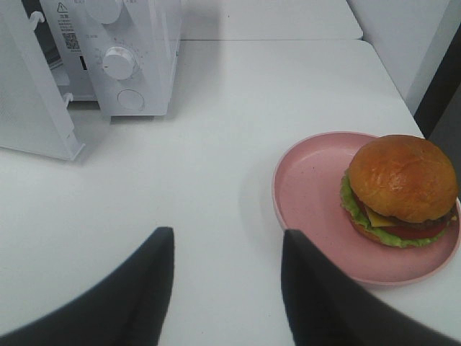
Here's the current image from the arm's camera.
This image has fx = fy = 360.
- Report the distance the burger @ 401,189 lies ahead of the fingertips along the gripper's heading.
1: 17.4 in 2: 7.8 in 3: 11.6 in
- 2
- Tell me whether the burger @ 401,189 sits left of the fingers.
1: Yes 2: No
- 2
